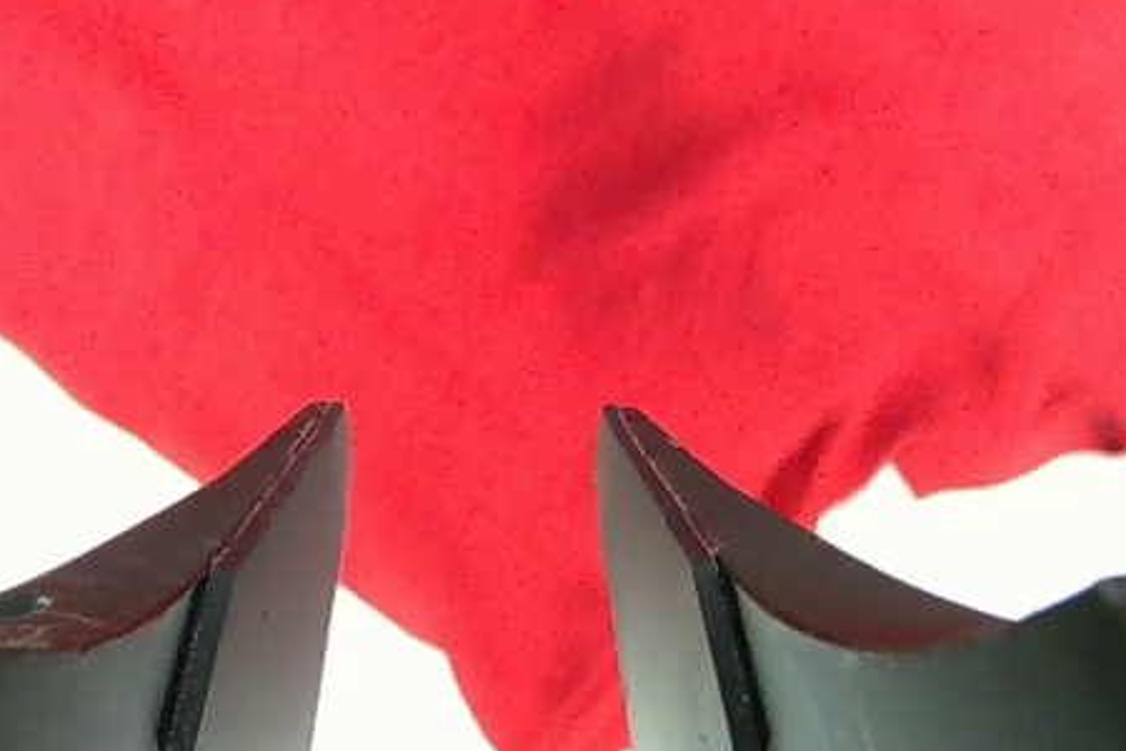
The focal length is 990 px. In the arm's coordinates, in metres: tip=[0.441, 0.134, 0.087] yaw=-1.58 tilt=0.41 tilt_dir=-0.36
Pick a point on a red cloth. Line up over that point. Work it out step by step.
Red cloth: at (769, 66)
Spot straight below the gripper: (421, 219)
Error right in the picture ≈ 0.076 m
Error up in the picture ≈ 0.032 m
Picture right, in the arm's axes = (cos(yaw), sin(yaw)) = (cos(-1.58), sin(-1.58)) = (-0.009, -1.000)
Picture up, in the arm's axes = (-sin(yaw), cos(yaw)) = (1.000, -0.009)
Move = error right × picture right + error up × picture up = 0.076 × (-0.009, -1.000) + 0.032 × (1.000, -0.009) = (0.031, -0.076) m
Target = tip + move = (0.441, 0.134) + (0.031, -0.076) = (0.472, 0.058) m
Distance to move = √(0.031² + (-0.076)²) = 0.082 m
Already lined up (within 0.02 m)? 0.082 ≥ 0.02, so no
